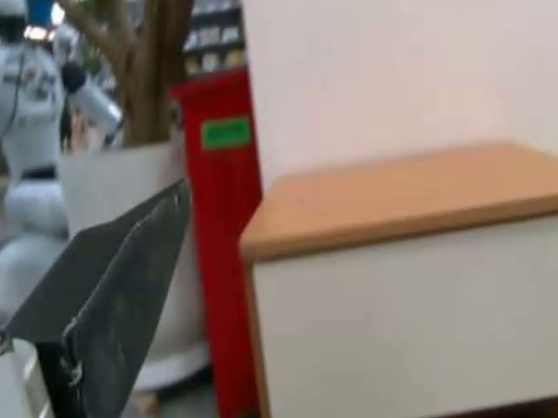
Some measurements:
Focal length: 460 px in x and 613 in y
Operator: How far is the table at (437, 305) from me, looking through this camera? Report lengths in centimetres.
Robot: 43.8
Operator: Tell me the distance between the surface at (445, 179) and the table at (437, 305). Report lengths in centimetres.
Robot: 14.5
Operator: distance the surface at (228, 105) and the surface at (368, 18)
Report lengths in centimetres.
Robot: 32.4
Operator: distance from camera to the surface at (534, 216)? Report lengths in centimetres.
Robot: 41.4
Operator: Tell me the distance between the camera and the surface at (452, 313). Report lengths in centimetres.
Robot: 43.8
Operator: I'm trying to figure out if the surface at (439, 200) or the surface at (368, 18) is closer to the camera. Which?
Robot: surface at (439, 200)
Operator: Of the two, the surface at (445, 179) and the surface at (402, 411), which is closest to the camera?
Robot: surface at (402, 411)
